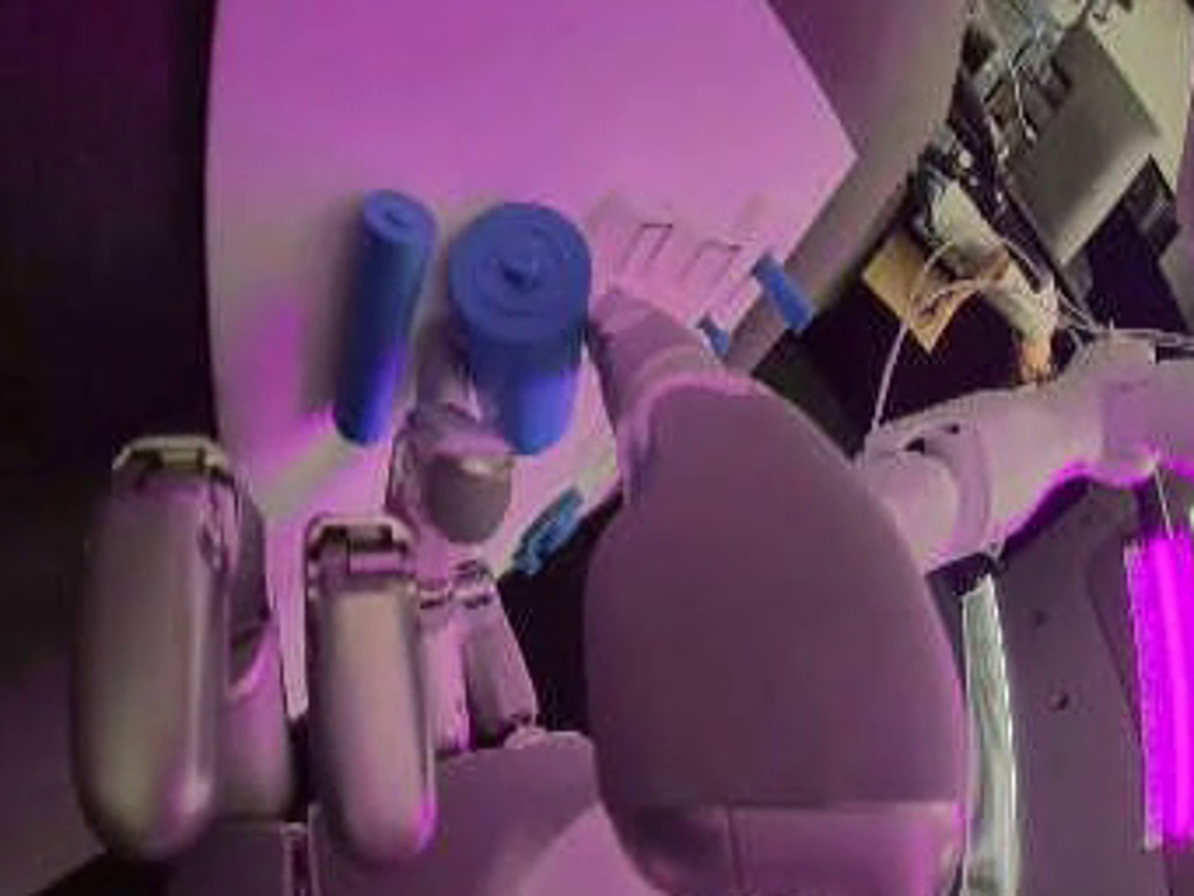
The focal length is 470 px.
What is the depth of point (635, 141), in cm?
12.5
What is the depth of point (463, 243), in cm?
11.0
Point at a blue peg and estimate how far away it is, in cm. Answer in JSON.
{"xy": [383, 313], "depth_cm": 8.6}
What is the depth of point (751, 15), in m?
0.112
